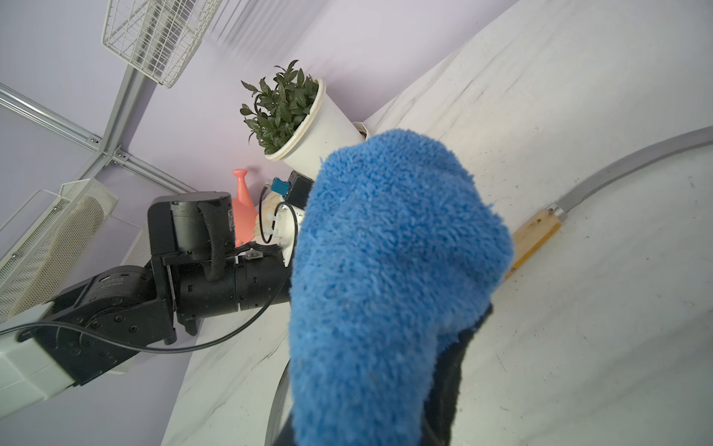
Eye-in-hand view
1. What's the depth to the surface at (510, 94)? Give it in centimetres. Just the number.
33
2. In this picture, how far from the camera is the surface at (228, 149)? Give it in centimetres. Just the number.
70
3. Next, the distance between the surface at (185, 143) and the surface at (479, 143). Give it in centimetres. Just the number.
73
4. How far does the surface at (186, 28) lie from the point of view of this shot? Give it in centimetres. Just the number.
45
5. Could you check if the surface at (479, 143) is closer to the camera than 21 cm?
no
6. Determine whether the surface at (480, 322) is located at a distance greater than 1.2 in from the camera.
yes
